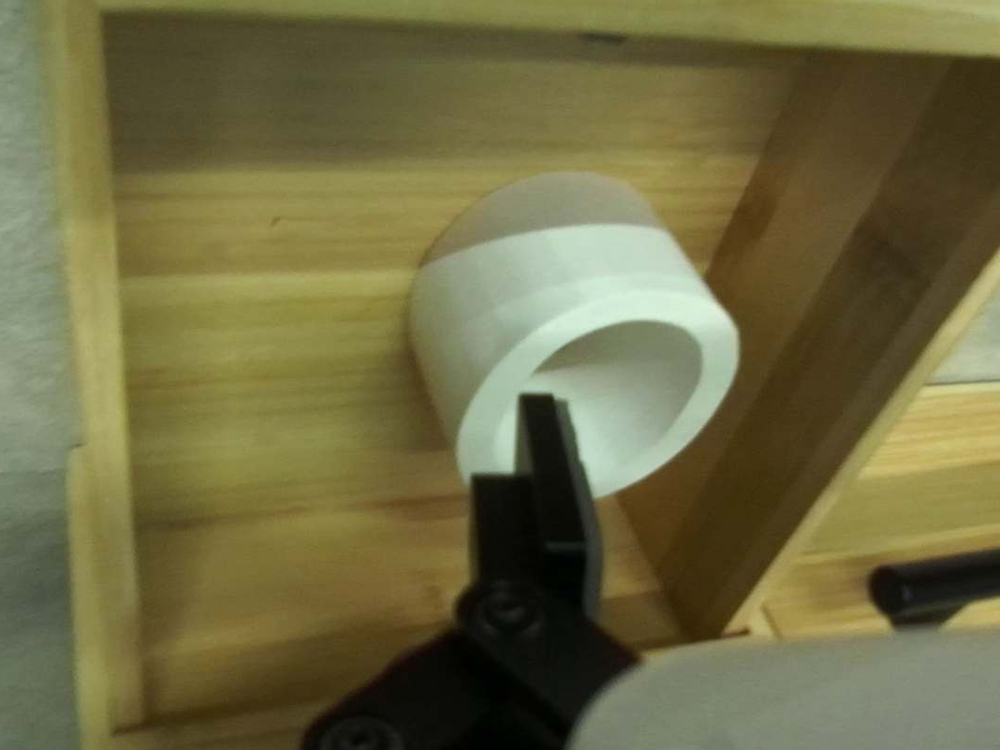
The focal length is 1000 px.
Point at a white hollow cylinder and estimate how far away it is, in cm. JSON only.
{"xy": [564, 305], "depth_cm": 18.8}
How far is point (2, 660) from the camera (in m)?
0.33
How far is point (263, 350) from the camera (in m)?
0.23
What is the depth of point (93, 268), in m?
0.12
